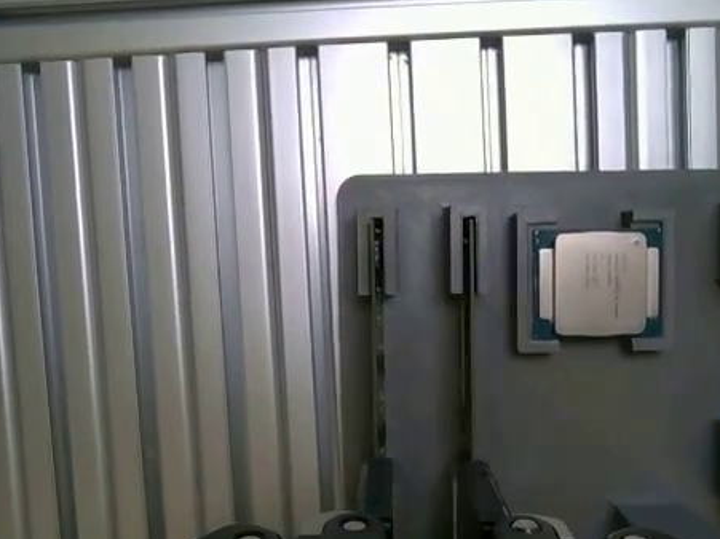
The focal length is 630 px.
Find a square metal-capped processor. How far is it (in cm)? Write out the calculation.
Position in the image: (601, 271)
Endpoints: (600, 232), (600, 335)
Apparent size = 335 - 232 = 103 px
True size ≈ 4.2 cm
Depth = focal length * true size / apparent size = 630 * 4.2 / 103 = 25.7 cm
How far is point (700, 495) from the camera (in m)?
0.27
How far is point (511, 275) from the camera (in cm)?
26.5
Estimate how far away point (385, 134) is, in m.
0.27
